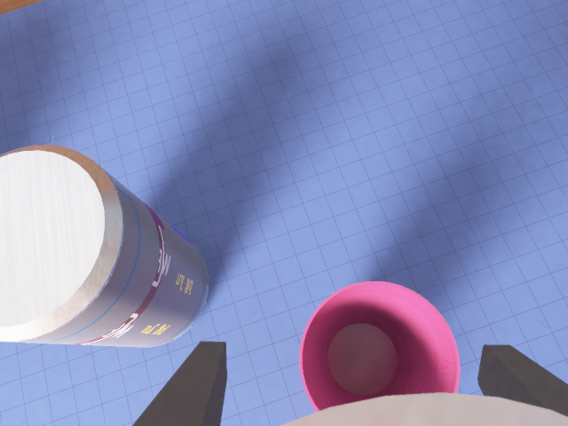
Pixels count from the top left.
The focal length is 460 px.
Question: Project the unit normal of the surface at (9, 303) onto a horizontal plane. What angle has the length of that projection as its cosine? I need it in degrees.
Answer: 90 degrees

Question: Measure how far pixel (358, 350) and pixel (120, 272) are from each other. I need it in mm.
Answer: 135 millimeters

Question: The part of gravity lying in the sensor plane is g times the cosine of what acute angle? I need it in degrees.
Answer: 72 degrees

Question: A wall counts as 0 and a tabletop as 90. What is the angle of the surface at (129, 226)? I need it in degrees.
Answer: 0 degrees

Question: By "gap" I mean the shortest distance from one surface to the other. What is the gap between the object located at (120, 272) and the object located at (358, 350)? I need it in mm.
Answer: 61 millimeters

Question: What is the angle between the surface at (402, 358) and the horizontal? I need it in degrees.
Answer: 82 degrees

